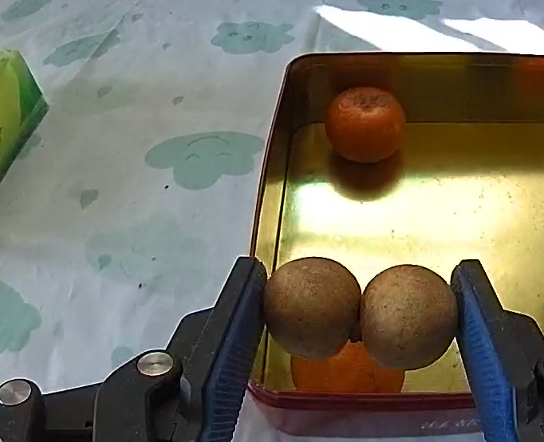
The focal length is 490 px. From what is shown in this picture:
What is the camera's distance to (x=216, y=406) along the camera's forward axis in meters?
0.081

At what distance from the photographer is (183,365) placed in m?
0.085

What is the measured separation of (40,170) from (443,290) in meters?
0.265

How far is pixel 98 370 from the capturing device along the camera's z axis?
205 millimetres

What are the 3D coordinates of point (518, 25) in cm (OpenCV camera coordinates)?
(19.2, -15.1, 32.7)

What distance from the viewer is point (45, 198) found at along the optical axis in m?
0.274

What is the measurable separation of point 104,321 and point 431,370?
146 mm

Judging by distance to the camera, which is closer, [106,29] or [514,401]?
[514,401]

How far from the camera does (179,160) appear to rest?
10.97 inches

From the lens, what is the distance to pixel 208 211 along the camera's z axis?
0.253 metres

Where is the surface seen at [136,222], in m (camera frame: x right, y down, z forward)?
(-0.072, 0.002, 0.255)

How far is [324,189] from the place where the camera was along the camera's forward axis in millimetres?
252

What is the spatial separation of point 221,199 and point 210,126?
6.0 cm

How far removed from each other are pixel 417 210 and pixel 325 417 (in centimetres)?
12.1

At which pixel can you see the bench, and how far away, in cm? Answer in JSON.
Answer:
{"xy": [100, 225], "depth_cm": 25.6}

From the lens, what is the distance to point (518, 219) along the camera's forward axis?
0.223 metres

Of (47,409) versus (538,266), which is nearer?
(47,409)

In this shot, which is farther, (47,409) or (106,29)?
(106,29)
